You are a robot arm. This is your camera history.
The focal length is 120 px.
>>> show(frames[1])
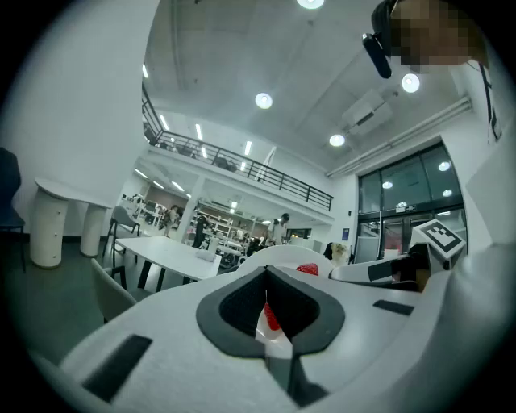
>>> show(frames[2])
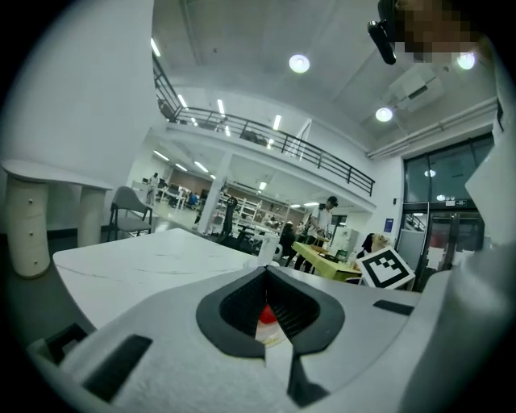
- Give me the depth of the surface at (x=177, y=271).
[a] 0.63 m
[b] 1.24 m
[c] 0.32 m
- c
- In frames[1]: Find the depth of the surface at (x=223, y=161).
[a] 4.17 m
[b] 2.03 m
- a
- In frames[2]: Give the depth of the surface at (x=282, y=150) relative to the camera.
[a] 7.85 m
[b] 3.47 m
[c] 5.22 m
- b
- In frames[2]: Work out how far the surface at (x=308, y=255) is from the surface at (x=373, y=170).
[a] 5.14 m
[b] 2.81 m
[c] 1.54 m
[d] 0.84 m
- a
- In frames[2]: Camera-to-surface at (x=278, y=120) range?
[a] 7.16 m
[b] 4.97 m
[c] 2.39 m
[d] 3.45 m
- b
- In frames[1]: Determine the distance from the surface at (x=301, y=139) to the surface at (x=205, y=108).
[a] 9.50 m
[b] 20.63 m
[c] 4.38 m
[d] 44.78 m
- c
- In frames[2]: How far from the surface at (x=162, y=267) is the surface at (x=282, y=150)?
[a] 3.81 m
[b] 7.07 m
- a
